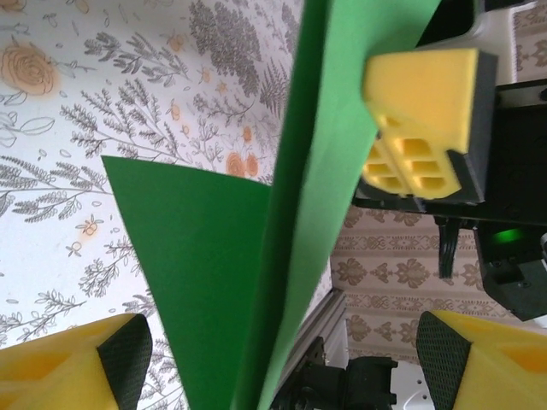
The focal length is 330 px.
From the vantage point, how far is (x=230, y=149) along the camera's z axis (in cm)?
37.7

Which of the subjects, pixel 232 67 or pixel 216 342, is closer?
pixel 216 342

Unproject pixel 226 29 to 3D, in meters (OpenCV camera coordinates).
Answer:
(-0.057, -0.203, 0.381)

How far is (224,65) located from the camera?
1.227 feet

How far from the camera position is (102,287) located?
22.2 cm

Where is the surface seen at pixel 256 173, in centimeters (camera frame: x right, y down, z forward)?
(-2.5, -4.1, 43.3)

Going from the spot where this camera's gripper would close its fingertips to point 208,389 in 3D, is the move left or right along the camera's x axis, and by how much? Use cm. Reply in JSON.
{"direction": "left", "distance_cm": 1.8}

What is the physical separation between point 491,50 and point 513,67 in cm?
1.4

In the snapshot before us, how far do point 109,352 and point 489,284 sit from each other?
24.9 cm

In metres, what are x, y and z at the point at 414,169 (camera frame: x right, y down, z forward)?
(0.053, -0.014, 0.128)

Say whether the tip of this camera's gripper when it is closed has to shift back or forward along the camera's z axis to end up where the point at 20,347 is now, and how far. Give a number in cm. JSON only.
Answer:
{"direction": "back", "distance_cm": 2.3}

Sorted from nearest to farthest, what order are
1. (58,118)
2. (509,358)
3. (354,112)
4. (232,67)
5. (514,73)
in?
(509,358)
(354,112)
(514,73)
(58,118)
(232,67)

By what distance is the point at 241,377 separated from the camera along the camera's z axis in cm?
7.4

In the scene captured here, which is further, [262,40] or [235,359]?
[262,40]

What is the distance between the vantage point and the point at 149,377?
0.26 m

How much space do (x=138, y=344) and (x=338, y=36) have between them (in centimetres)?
9.8

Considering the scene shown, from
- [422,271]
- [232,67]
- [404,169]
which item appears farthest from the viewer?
[422,271]

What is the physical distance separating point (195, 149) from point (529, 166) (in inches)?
10.31

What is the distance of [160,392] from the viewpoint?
0.26 meters

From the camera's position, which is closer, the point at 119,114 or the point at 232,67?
the point at 119,114

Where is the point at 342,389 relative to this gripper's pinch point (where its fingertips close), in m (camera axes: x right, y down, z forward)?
(0.095, 0.235, 0.391)

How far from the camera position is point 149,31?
0.27 meters

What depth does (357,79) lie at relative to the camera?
0.10 meters

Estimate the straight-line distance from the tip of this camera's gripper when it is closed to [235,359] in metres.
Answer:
0.02

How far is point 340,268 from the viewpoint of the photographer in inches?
31.17

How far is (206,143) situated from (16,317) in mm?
213

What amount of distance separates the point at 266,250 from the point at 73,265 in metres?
0.18
